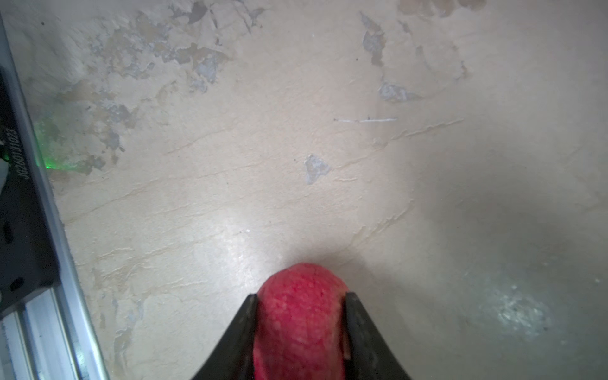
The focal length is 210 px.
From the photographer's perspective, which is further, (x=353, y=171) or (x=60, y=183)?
(x=60, y=183)

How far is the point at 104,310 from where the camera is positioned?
0.141 metres

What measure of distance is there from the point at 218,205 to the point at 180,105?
7.8 centimetres

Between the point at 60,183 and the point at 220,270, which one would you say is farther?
the point at 60,183

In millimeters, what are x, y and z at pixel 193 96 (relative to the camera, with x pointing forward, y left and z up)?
(159, 79, 63)

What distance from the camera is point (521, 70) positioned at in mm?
134

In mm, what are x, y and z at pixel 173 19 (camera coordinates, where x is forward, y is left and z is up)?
(172, 103, 127)

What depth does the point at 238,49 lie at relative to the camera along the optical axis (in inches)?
6.31

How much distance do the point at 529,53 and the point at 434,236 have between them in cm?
12.5

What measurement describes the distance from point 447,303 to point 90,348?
222 millimetres

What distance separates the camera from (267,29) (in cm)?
16.0

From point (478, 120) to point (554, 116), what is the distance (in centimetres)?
4.2

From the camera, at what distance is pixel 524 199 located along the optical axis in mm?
122

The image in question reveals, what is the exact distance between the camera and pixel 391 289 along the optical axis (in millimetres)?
123

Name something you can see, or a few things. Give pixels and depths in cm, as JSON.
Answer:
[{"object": "table", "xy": [296, 148], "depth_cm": 14.3}, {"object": "red pomegranate-like fruit", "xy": [299, 328], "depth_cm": 7.7}]

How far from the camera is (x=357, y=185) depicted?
134 mm

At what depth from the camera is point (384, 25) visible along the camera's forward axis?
0.149 metres

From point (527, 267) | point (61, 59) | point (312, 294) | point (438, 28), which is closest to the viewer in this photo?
point (312, 294)
